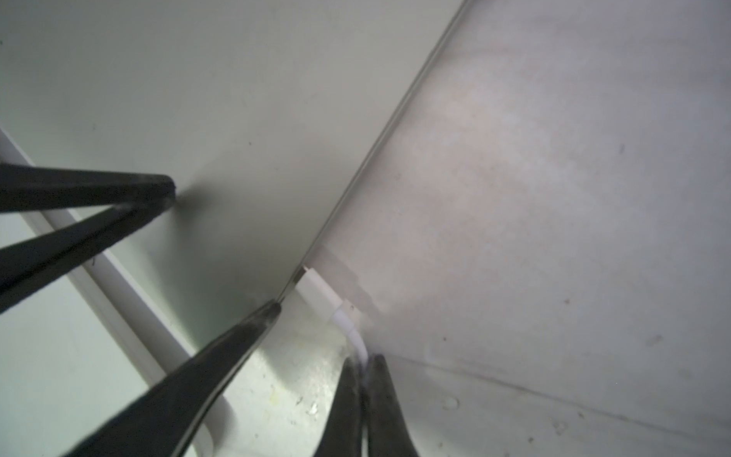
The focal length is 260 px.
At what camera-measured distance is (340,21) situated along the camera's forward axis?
89mm

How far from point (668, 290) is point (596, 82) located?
0.062m

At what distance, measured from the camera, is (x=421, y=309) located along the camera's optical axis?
0.093 meters

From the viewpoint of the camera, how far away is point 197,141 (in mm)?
103

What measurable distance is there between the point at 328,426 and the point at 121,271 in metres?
0.121

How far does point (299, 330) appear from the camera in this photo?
0.340 feet

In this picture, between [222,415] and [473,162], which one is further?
[222,415]

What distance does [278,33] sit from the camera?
94 millimetres

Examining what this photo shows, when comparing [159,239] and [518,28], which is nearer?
[518,28]

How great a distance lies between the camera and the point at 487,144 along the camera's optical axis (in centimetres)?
8.8

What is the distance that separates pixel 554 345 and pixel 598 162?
0.055 meters

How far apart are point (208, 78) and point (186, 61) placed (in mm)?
13

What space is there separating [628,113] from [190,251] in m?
0.161

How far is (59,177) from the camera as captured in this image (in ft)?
0.257

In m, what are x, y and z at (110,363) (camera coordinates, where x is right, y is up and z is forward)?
(-0.114, -0.056, 0.115)

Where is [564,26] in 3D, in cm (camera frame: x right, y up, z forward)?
(6.4, 6.1, 8.3)

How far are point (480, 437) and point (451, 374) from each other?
0.82 inches

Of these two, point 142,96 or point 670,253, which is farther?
point 142,96

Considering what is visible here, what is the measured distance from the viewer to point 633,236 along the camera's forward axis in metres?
0.080

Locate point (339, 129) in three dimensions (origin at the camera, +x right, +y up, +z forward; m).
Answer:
(-0.009, 0.032, 0.090)

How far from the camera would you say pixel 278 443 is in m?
0.106
